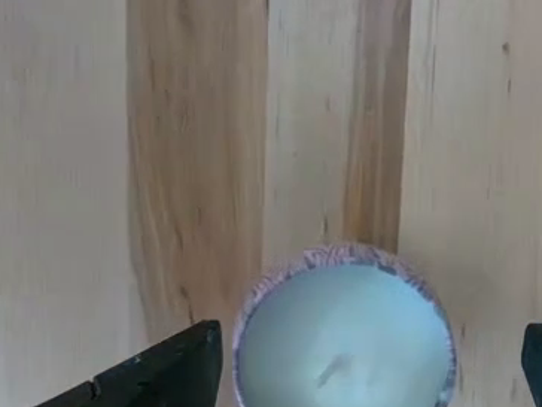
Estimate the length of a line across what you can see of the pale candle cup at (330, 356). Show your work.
Real size ≈ 6.0 cm
Edge pixels: (234, 356), (454, 356)
Size in pixels = 454 - 234 = 220 px
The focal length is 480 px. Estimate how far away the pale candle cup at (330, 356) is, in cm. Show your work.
Depth = focal length · real size / size in pixels = 480 · 6.0 / 220 = 13.1 cm
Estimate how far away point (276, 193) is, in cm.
15.9
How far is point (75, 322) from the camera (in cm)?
16.3
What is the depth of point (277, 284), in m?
0.128
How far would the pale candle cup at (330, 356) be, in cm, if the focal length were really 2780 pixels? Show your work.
Depth = focal length · real size / size in pixels = 2780 · 6.0 / 220 = 75.8 cm
